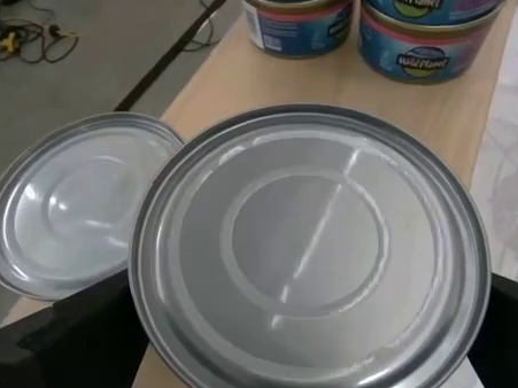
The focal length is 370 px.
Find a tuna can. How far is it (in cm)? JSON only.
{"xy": [300, 29], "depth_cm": 24.5}
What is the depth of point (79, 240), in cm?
13.7
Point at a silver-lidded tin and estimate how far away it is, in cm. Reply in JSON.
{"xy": [62, 204], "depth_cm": 14.5}
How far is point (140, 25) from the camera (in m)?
2.070
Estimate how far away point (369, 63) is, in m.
0.253
